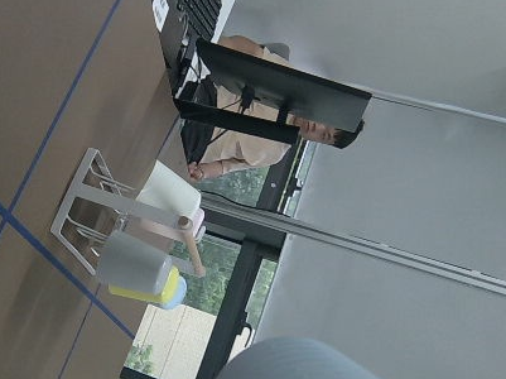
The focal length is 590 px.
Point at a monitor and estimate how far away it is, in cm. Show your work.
Position in the image: (319, 100)
Edges: (203, 63), (362, 114)
Apparent size = √((362 - 203)² + (114 - 63)²) = 167 px
Real size ≈ 31.8 cm
Distance from the camera = focal length · real size / apparent size = 590 · 31.8 / 167 = 112.3 cm
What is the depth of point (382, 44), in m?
2.623
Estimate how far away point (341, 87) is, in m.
0.973
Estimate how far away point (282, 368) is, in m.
0.244
